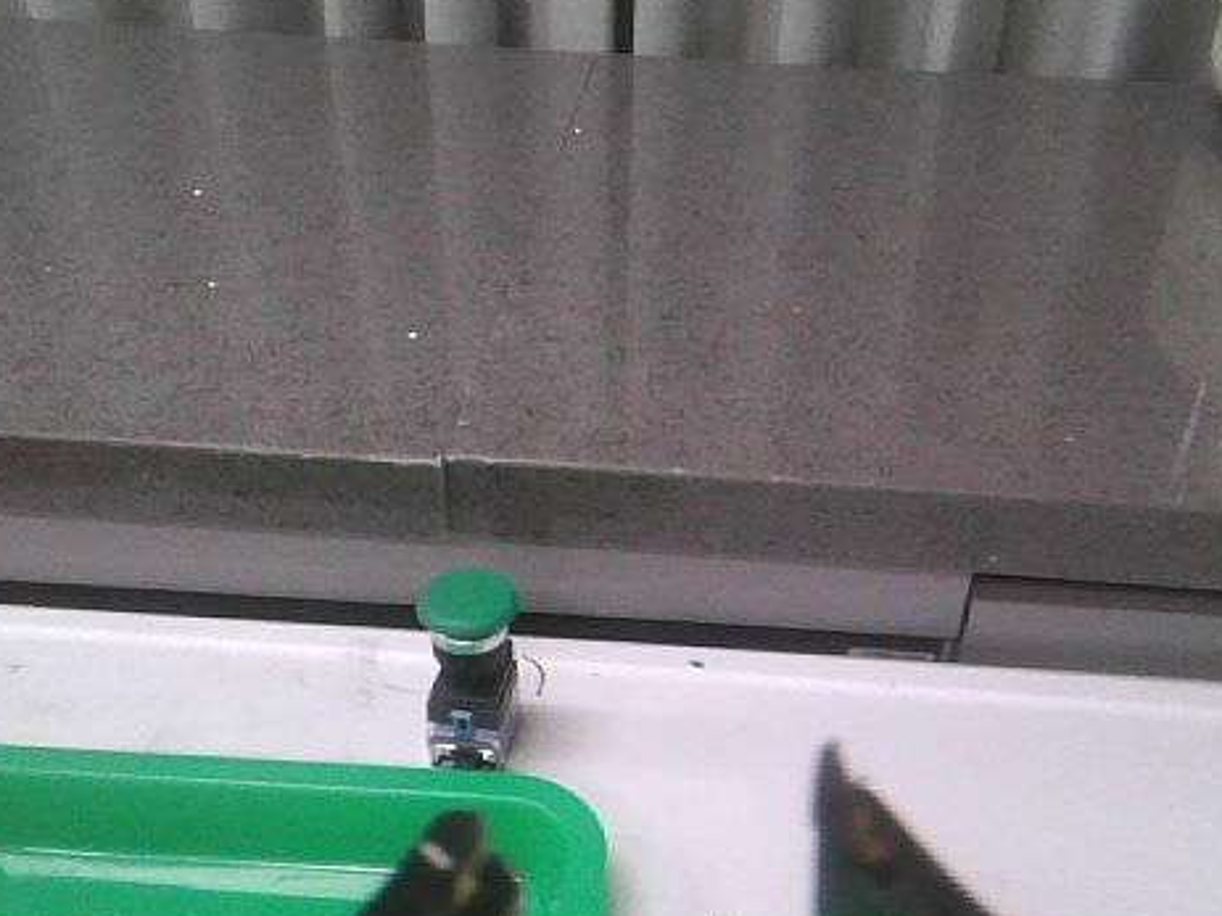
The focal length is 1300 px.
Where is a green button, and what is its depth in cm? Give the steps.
Location: (468, 605)
Opposite edges: (418, 604), (518, 604)
Size in the image = 518 - 418 = 100 px
True size ≈ 3.7 cm
Distance = focal length * true size / size in the image = 1300 * 3.7 / 100 = 48.1 cm
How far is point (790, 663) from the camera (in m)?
0.576
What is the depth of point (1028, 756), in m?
0.532
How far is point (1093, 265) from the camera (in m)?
0.723
